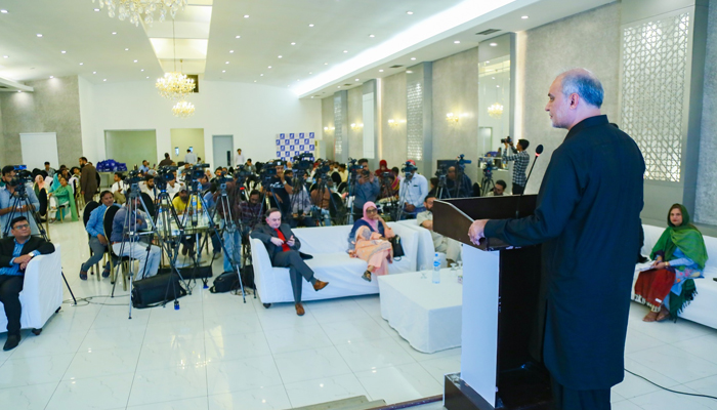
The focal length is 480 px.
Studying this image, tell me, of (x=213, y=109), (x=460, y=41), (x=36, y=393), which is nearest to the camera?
(x=36, y=393)

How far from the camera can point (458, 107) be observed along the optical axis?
11281 mm

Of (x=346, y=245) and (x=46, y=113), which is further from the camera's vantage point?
(x=46, y=113)

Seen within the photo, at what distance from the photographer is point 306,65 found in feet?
51.3

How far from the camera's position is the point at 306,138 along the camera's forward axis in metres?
20.2

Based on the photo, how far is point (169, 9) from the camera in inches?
401

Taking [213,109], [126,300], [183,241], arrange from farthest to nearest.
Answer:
1. [213,109]
2. [183,241]
3. [126,300]

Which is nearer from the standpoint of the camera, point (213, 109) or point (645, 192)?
point (645, 192)

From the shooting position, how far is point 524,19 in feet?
26.3

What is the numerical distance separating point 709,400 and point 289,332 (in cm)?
311

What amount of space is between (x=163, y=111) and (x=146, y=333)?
56.5 ft

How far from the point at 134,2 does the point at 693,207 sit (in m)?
7.42

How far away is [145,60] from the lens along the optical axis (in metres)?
14.5

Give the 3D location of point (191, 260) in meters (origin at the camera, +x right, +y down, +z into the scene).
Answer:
(-2.44, 0.81, 6.99)

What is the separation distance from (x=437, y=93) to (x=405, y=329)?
9155mm

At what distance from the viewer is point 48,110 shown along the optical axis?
1619cm

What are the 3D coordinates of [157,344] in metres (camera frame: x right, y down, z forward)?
(-1.70, 1.18, 4.05)

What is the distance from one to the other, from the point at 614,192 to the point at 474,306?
32.4 inches

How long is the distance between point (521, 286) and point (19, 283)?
4144mm

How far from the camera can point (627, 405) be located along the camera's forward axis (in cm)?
295

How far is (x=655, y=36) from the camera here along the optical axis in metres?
6.22

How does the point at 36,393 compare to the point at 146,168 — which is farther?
the point at 146,168

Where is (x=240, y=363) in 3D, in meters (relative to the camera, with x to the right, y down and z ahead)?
(-0.91, 1.21, 3.68)
